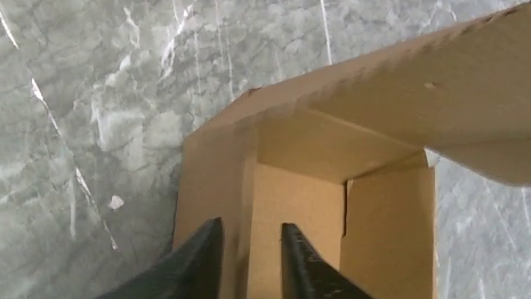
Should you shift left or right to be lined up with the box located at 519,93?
Right for the box located at 519,93.
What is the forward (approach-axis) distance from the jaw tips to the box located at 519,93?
Something like 2.6 centimeters.
